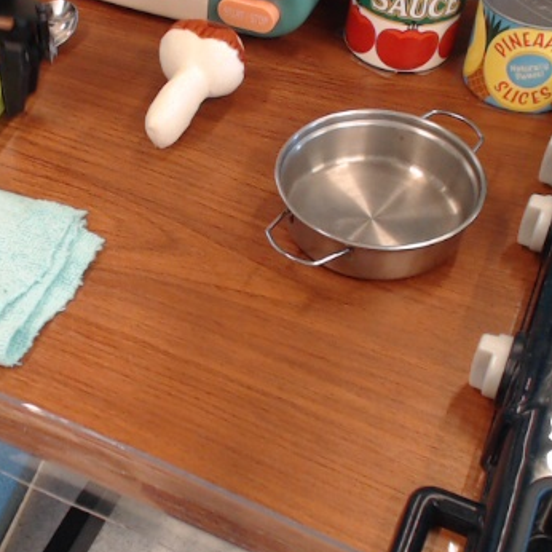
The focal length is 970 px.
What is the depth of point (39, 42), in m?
0.517
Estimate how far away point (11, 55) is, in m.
0.515
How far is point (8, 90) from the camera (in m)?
0.533
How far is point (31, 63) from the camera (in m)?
0.527
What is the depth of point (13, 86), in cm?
53.0
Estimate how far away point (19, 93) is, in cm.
53.3
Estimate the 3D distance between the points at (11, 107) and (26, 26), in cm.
5.0
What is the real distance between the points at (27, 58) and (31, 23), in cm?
1.9
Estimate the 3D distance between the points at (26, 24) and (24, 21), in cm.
0.3
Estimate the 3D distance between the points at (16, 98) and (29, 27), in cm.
4.1
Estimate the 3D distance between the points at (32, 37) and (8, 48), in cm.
1.6
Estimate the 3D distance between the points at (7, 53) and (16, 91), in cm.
2.5
